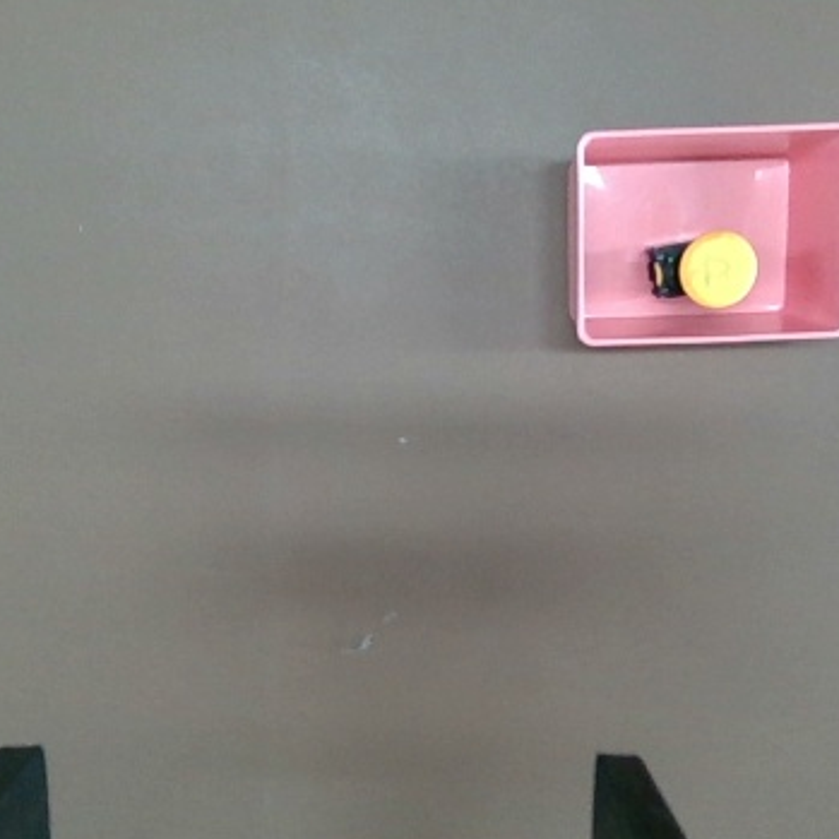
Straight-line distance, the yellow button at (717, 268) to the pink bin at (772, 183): 11 cm.
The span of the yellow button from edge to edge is 4 cm.
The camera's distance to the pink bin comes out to 54 cm.
